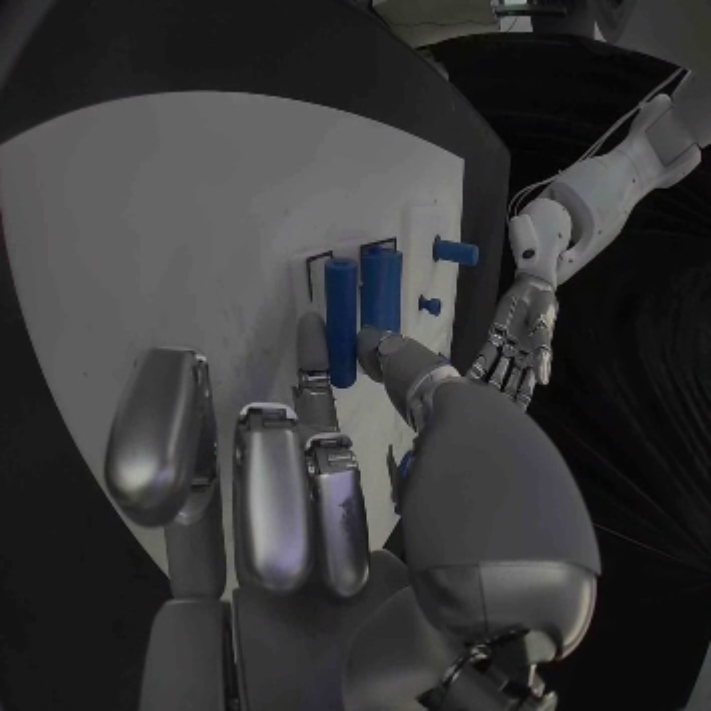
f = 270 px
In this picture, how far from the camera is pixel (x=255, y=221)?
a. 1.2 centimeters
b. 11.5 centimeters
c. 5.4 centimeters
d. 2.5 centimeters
b
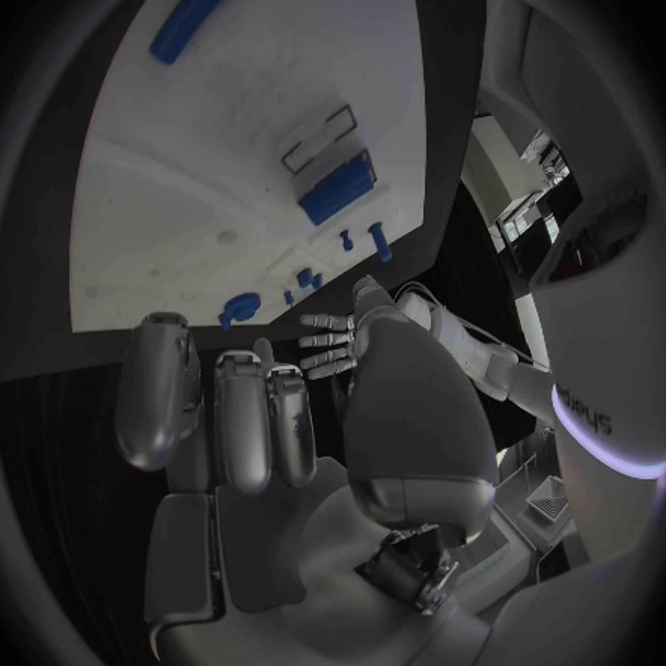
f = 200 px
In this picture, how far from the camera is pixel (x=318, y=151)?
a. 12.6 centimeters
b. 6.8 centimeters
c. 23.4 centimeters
a
